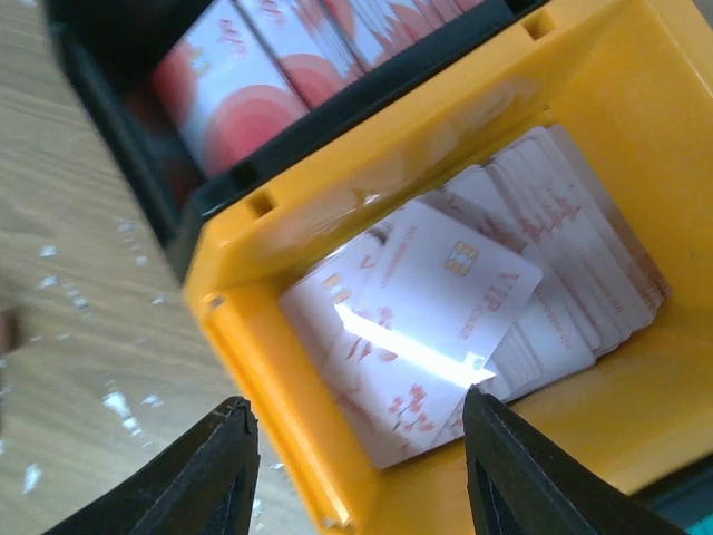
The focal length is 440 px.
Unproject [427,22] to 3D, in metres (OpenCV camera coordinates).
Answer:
(0.028, -0.102, 0.179)

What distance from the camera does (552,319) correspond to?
0.166 metres

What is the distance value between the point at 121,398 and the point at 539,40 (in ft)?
0.738

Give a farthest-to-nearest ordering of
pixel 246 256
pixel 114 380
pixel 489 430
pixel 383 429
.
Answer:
pixel 114 380, pixel 383 429, pixel 246 256, pixel 489 430

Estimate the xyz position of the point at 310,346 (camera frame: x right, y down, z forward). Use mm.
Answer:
(-21, 33, 187)

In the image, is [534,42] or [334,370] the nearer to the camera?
[534,42]

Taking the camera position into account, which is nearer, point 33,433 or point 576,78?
point 576,78

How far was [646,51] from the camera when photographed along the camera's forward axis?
4.68 inches

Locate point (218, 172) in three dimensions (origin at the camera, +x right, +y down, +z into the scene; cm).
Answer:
(-6.1, -4.2, 19.1)

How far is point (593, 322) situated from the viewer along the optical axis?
0.166m

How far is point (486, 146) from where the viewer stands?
0.179 m

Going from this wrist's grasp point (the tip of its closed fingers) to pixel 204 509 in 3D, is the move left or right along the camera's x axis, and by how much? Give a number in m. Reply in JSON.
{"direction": "left", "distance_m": 0.026}

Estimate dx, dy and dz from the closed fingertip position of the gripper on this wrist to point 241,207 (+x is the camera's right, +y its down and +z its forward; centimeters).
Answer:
(-3.3, -5.0, 2.6)

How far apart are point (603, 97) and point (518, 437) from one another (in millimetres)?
127

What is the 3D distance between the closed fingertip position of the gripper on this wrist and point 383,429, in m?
0.090

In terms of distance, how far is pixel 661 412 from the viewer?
4.74 inches

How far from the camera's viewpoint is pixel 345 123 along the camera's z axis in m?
0.120

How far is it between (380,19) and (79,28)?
0.391 ft

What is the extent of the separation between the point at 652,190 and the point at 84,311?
25.0 cm

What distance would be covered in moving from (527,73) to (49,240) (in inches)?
8.97

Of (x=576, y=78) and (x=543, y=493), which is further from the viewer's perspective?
(x=576, y=78)

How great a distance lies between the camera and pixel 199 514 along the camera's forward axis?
0.070 meters

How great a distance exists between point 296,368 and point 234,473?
3.41 inches

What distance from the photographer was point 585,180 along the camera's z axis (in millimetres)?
172

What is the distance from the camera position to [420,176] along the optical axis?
168 mm

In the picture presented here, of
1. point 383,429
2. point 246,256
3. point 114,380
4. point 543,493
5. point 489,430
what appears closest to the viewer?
point 543,493

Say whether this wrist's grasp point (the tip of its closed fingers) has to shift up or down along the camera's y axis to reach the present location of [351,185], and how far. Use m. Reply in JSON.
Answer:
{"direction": "up", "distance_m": 0.058}
